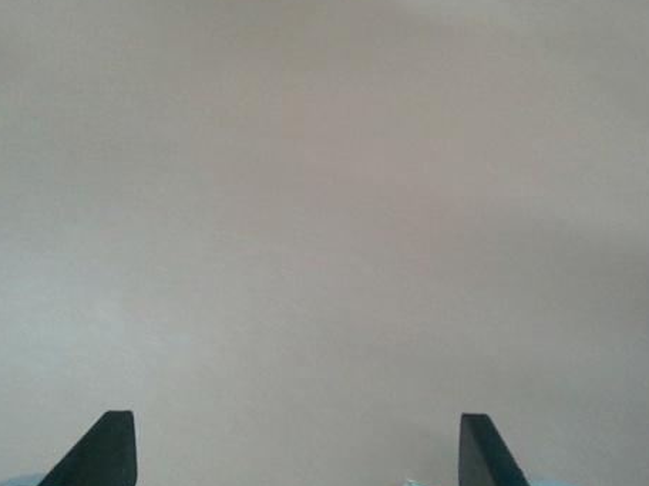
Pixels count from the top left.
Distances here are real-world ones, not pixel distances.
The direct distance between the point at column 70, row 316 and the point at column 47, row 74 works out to 265 mm.
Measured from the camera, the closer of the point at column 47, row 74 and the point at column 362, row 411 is the point at column 362, row 411.
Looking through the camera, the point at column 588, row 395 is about 362 mm away.
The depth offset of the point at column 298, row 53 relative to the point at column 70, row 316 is 104 mm.
